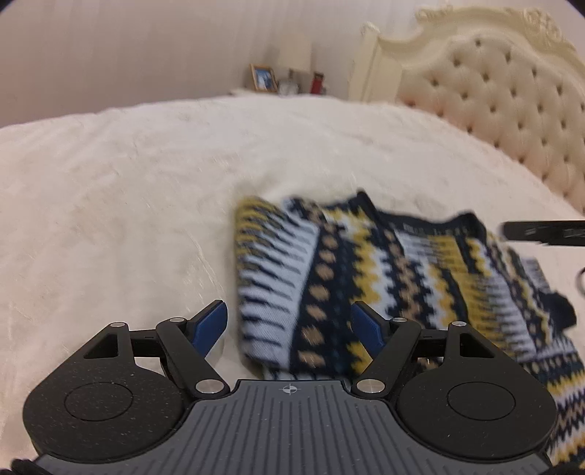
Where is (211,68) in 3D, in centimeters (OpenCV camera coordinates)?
(-36.6, -85.0, 106.3)

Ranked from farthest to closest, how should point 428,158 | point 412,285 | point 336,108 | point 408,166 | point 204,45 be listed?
point 204,45 > point 336,108 > point 428,158 > point 408,166 > point 412,285

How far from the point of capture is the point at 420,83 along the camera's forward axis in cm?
99.1

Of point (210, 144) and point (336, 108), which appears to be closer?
point (210, 144)

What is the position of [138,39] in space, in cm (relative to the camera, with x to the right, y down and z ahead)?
(-57.5, -79.5, 69.4)

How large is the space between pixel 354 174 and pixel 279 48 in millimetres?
1383

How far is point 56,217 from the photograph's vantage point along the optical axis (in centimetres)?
15.4

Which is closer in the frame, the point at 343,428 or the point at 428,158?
the point at 343,428

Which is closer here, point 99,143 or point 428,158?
point 99,143

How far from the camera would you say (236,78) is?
121.1 centimetres

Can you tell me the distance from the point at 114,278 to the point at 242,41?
56.45 inches

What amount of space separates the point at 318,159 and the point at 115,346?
330mm

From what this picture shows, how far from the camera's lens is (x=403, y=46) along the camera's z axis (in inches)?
37.80

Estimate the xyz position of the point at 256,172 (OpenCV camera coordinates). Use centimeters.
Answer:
(-3.3, -7.7, 27.7)

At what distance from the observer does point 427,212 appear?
315 millimetres

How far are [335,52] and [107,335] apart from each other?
1.60m

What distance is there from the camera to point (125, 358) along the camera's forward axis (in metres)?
0.07

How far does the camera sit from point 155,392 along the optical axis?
5.5 cm

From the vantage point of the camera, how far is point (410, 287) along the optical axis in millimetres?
188

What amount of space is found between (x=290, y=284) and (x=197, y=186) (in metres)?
0.13

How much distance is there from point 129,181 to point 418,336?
245 mm

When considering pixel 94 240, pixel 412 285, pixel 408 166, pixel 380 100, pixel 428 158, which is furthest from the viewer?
pixel 380 100

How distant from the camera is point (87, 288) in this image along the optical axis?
124 mm
